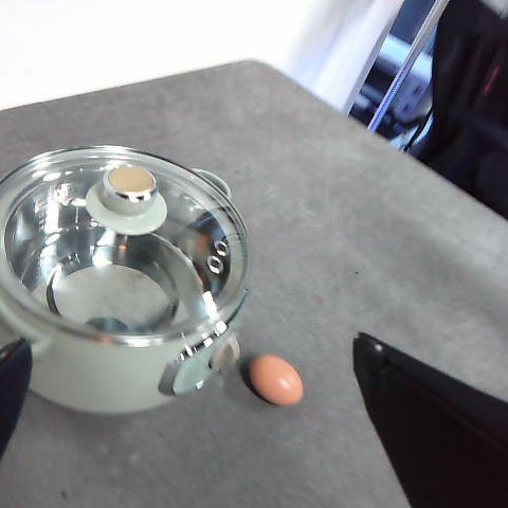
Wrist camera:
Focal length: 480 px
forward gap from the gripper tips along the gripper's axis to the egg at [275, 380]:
0.297 m
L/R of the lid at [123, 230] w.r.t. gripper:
left
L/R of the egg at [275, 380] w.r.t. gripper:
right
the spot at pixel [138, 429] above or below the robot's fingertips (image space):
below
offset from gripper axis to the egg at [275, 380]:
right 0.084 m and down 0.218 m
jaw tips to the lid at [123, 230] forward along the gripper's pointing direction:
0.264 m
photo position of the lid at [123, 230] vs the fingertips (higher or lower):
higher
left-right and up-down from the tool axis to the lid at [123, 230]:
left 0.058 m and down 0.048 m
